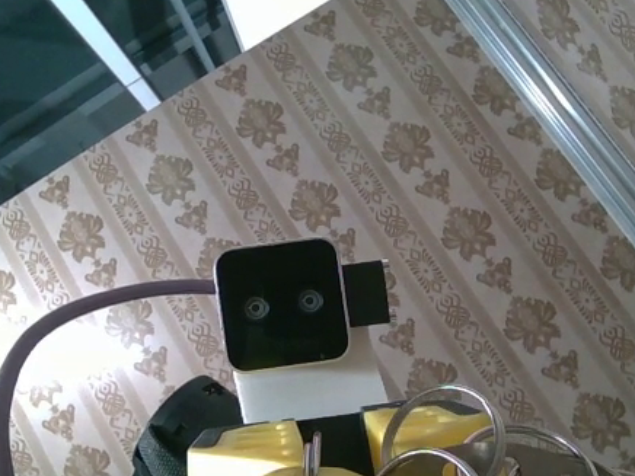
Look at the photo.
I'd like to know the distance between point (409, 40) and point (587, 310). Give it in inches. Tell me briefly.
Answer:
Straight-line distance, point (409, 40) to point (587, 310): 16.4 in.
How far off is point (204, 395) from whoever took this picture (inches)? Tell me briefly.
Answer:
From where the picture was taken, point (204, 395) is about 10.4 in away.
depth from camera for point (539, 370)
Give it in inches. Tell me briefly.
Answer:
The z-distance from the camera to point (539, 370) is 26.6 in.
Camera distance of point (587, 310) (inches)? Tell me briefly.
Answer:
In camera coordinates, point (587, 310) has a depth of 27.0 in.
